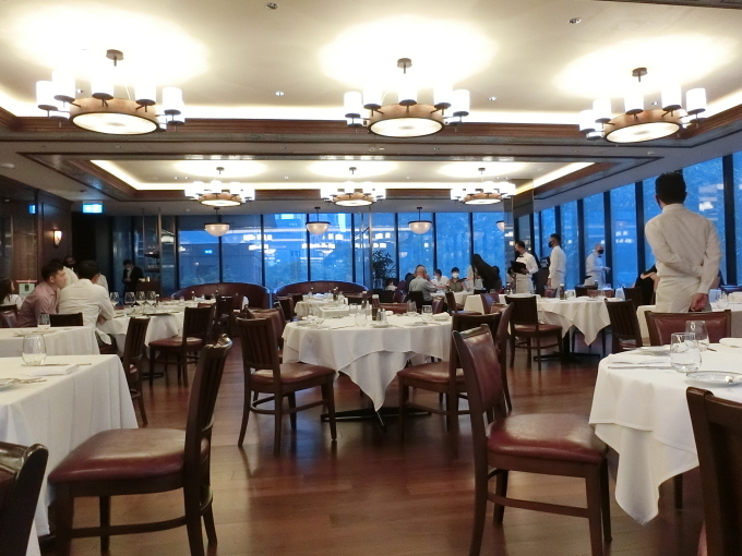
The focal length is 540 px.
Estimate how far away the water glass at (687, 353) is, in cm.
171.0
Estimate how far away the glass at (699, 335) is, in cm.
220.0
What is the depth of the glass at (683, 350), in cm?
171.0
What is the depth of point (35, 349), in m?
2.25
